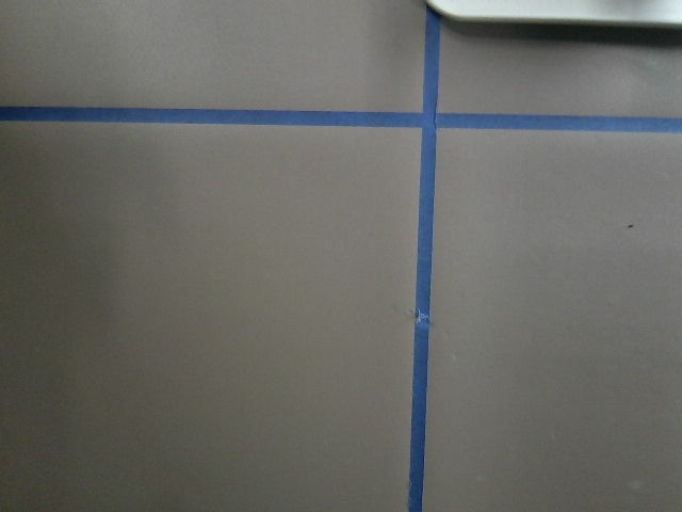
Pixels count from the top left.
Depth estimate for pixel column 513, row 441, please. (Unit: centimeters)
That's 34.4 cm.
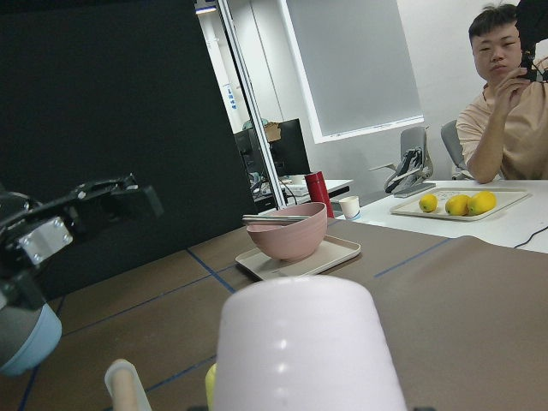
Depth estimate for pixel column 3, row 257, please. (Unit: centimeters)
That's 25.2 cm.
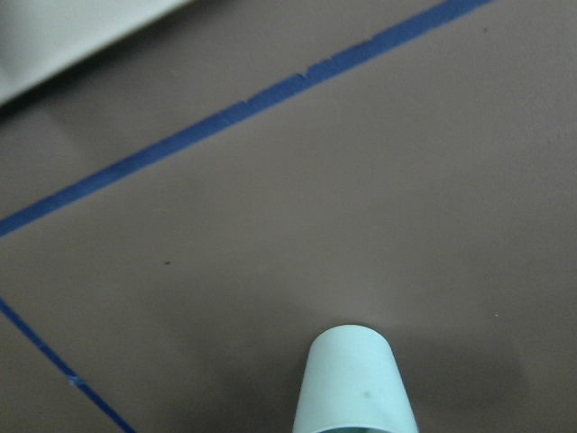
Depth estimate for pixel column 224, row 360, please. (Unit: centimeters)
That's 31.6 cm.
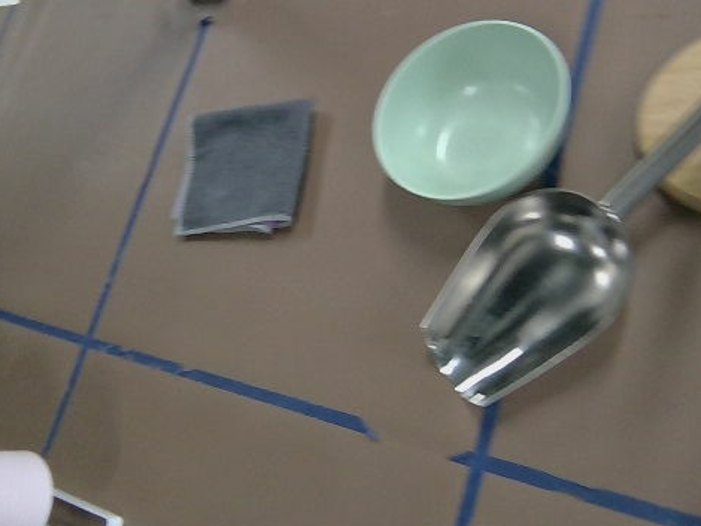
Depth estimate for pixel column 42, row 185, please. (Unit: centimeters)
That's 76.5 cm.
